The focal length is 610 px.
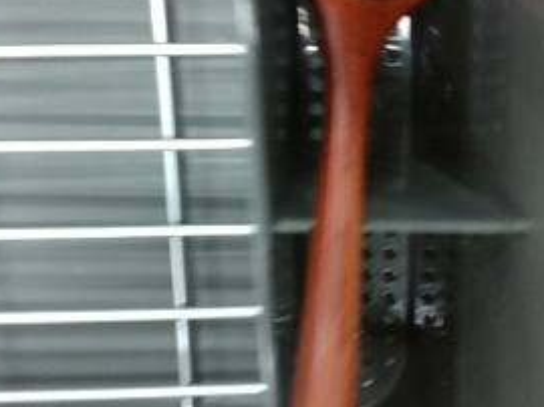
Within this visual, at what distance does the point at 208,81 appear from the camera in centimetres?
21.3

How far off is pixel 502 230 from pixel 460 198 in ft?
0.06

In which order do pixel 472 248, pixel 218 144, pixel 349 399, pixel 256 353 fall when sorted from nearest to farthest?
pixel 349 399, pixel 472 248, pixel 218 144, pixel 256 353

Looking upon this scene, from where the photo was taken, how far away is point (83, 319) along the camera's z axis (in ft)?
0.72

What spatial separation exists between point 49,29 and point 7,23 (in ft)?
0.05

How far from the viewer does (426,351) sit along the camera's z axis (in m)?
0.21

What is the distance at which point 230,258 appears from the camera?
0.751ft

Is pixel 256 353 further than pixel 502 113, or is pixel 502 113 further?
pixel 256 353

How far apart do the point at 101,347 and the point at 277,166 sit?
0.14 meters

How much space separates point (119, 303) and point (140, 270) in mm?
15

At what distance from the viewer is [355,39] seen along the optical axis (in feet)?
0.40

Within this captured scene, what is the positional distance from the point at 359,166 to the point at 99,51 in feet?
0.39

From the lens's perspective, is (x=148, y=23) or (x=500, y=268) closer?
(x=500, y=268)

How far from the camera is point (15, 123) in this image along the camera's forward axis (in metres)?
0.22

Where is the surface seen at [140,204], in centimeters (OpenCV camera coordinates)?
(-4.8, 0.0, 22.6)

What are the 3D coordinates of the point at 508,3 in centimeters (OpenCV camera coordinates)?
(4.7, -4.0, 12.4)

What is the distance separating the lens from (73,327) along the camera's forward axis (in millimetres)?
238

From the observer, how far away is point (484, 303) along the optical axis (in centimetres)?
14.8

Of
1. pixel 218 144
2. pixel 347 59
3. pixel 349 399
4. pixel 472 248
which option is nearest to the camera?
pixel 349 399

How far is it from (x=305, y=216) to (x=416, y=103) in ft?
0.30

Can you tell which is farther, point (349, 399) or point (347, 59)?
point (347, 59)

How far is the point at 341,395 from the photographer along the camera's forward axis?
9.8cm

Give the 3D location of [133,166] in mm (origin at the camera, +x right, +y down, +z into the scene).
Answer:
(-50, -13, 223)
